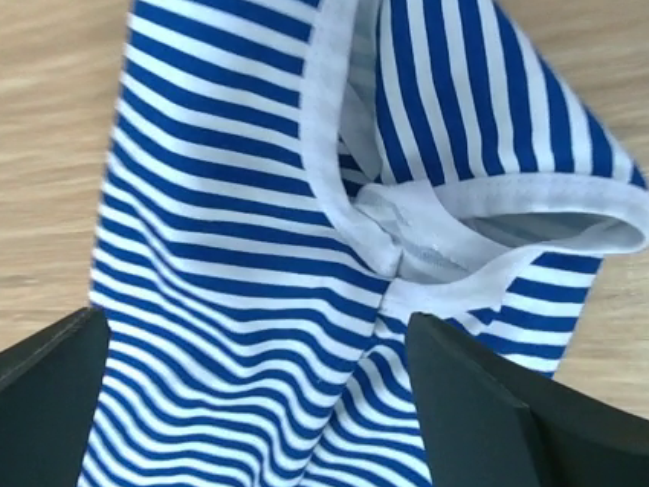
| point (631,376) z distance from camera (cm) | 19.5 |
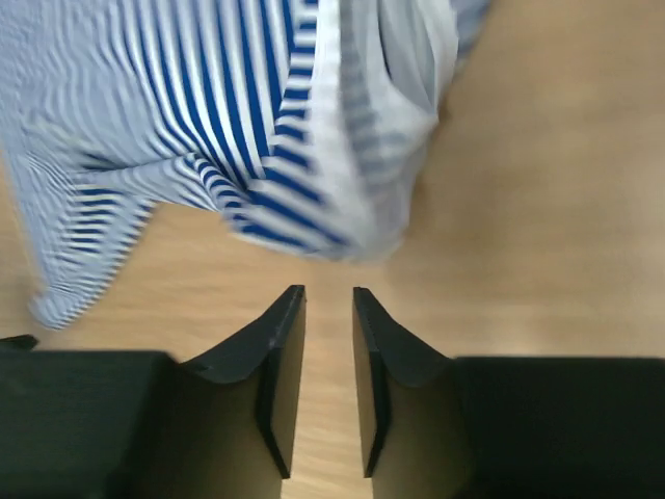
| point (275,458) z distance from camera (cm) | 7.6 |
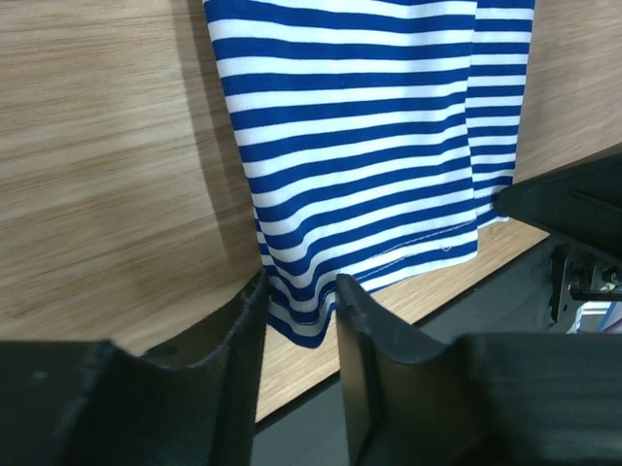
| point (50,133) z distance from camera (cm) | 10.2 |
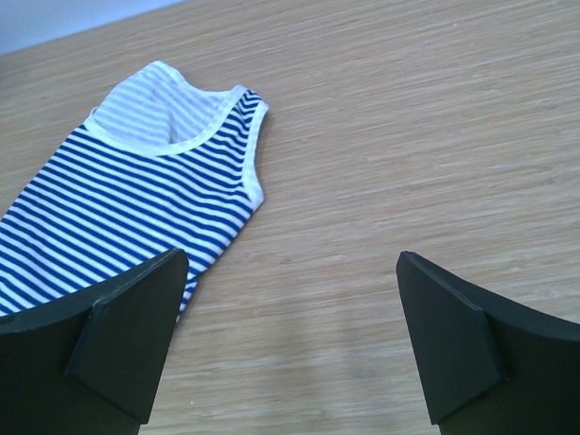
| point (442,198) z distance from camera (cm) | 29.2 |
